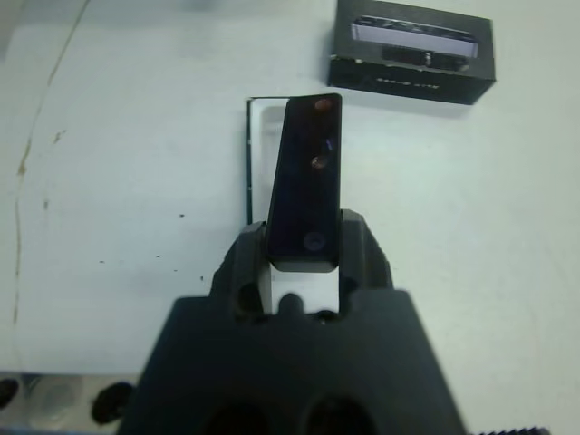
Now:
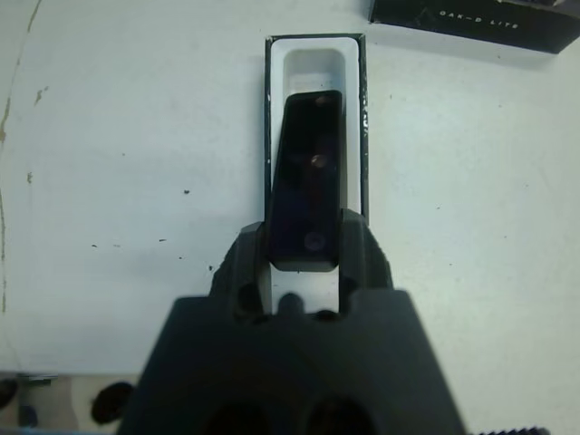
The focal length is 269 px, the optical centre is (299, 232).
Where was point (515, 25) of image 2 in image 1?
[435, 86]
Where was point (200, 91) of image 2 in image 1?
[194, 136]
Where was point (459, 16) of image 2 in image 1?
[393, 81]
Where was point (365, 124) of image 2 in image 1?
hidden
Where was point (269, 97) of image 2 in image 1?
[249, 141]
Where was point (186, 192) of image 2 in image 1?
[181, 216]
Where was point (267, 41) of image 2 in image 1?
[248, 100]
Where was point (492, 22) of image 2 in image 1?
[417, 84]
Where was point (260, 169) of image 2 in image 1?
[243, 195]
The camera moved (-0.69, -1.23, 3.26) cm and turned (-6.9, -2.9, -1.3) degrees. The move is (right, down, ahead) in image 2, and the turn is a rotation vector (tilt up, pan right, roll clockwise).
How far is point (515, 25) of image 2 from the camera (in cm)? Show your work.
In image 1: (435, 86)
Lens distortion: too large to triangulate
Depth by eye ≈ 13.7 cm
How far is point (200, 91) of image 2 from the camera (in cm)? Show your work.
In image 1: (194, 136)
Lens distortion: small
With the camera's turn undone = (194, 136) rotated by (6.9, 2.9, 1.3) degrees = (207, 98)
Shift in x = 207 - 200 = 7 px, too small to triangulate
Depth by eye ≈ 14.8 cm
